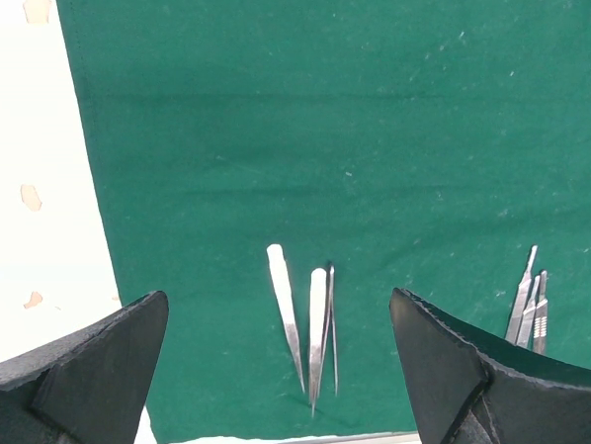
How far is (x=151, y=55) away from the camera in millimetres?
219

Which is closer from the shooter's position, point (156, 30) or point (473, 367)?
point (473, 367)

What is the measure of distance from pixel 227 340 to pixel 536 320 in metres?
0.26

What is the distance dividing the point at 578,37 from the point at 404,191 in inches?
5.38

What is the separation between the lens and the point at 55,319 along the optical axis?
28.7 cm

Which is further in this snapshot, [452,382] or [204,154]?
[204,154]

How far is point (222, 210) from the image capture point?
25.8 centimetres

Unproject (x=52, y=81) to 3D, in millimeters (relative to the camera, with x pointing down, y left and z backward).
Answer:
(-80, 139, -221)

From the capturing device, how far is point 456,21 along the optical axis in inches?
8.78

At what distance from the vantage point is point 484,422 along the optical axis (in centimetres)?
7.5

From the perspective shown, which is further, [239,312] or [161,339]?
[239,312]

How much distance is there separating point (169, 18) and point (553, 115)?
0.800 ft

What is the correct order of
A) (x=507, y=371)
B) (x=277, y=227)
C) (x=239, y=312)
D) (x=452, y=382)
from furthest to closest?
(x=239, y=312)
(x=277, y=227)
(x=452, y=382)
(x=507, y=371)

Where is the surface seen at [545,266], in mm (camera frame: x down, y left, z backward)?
(35, -194, -294)

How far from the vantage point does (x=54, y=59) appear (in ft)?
0.71

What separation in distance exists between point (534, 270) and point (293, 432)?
24.8cm

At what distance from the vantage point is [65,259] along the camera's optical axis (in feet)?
0.87

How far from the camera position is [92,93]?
0.22 metres

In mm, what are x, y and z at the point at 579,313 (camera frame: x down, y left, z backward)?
(77, -239, -315)

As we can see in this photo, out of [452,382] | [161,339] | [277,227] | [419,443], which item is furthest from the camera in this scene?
[419,443]

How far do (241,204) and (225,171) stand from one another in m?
0.02

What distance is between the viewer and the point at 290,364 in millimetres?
312

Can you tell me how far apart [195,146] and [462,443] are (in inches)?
8.19
